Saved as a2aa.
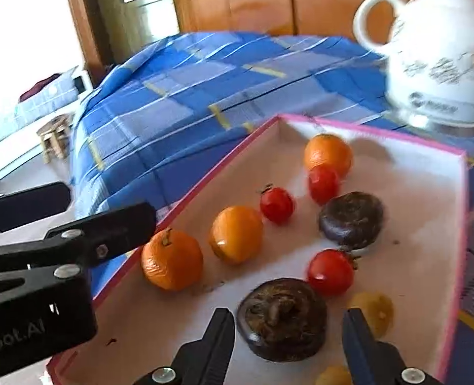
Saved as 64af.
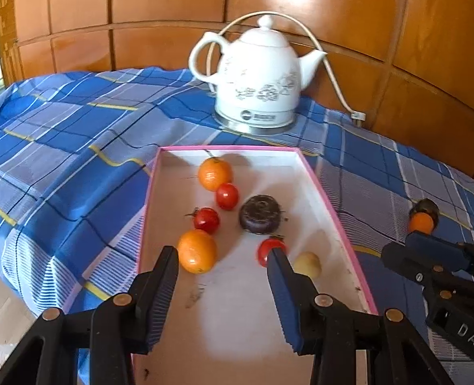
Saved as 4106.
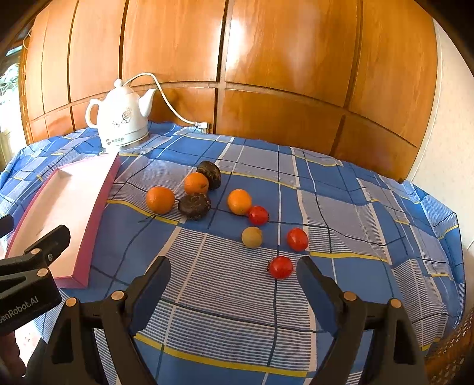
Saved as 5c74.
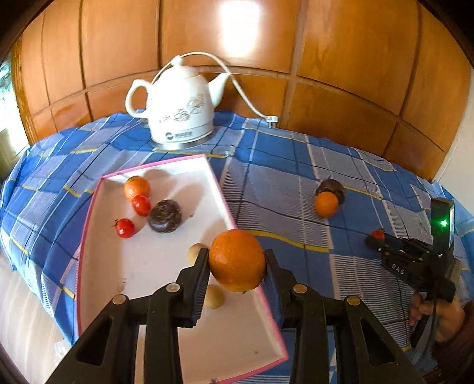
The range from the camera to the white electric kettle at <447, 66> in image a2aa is 25.0 cm.
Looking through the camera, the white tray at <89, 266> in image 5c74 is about 15.7 cm away.
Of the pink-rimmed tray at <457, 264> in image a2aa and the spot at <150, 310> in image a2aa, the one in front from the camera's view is the pink-rimmed tray at <457, 264> in image a2aa.
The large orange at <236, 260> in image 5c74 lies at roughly 10.0 cm from the camera.
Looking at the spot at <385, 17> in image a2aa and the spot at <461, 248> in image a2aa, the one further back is the spot at <385, 17> in image a2aa.
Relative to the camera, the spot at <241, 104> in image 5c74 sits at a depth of 46.4 cm.
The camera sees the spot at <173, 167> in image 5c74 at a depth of 28.3 cm.
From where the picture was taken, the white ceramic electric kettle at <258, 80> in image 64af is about 34.9 cm away.
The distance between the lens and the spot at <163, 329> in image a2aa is 17.6 cm.
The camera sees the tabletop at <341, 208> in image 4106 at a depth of 30.9 cm.
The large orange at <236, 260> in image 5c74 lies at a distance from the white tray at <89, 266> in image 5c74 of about 18.9 cm.
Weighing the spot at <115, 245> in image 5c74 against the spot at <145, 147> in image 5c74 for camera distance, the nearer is the spot at <115, 245> in image 5c74.
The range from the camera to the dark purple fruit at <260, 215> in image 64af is 23.8 cm.
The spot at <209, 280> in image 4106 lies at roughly 18.0 cm from the camera.
